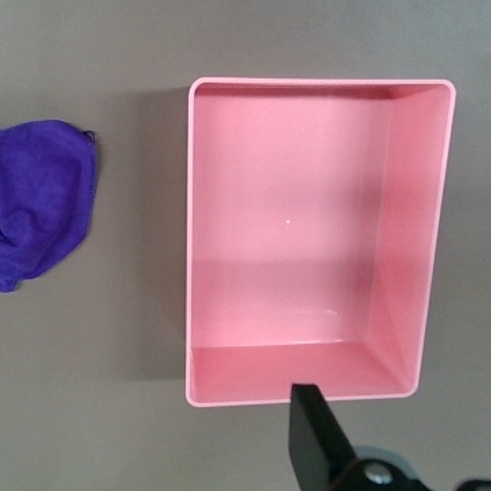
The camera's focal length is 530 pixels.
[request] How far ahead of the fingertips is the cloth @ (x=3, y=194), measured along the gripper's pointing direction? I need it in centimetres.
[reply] roughly 38.5 cm
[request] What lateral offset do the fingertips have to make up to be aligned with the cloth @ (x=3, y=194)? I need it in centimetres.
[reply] 15.9 cm left
